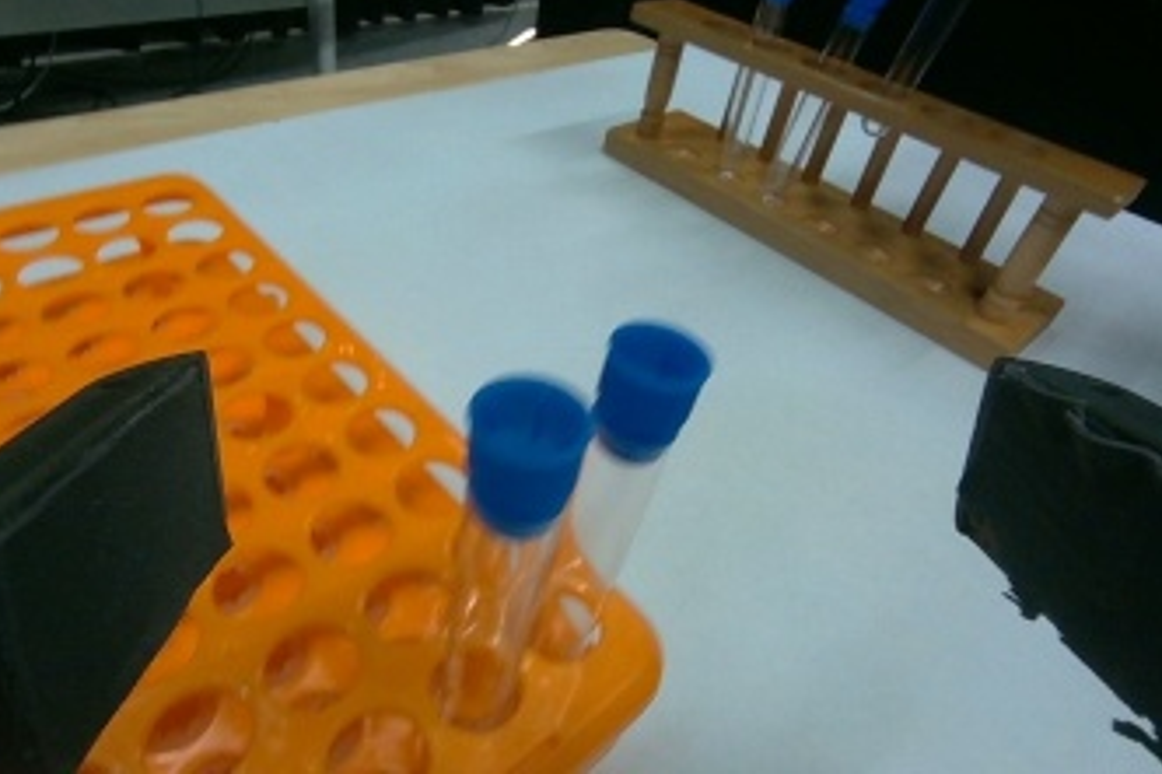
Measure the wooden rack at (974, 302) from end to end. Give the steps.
True span: about 21.4 cm
Edge pixels: (645, 108), (1046, 265)
Span in pixels = sqrt((1046 - 645)^2 + (265 - 108)^2) = 431 px
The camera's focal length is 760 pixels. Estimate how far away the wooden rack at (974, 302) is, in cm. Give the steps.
Distance from the camera = focal length * true span / span in pixels = 760 * 21.4 / 431 = 37.7 cm
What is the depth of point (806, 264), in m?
0.376
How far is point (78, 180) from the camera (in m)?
0.358
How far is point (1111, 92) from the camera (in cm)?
75.6
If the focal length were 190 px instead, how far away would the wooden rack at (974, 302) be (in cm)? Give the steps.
Distance from the camera = focal length * true span / span in pixels = 190 * 21.4 / 431 = 9.4 cm
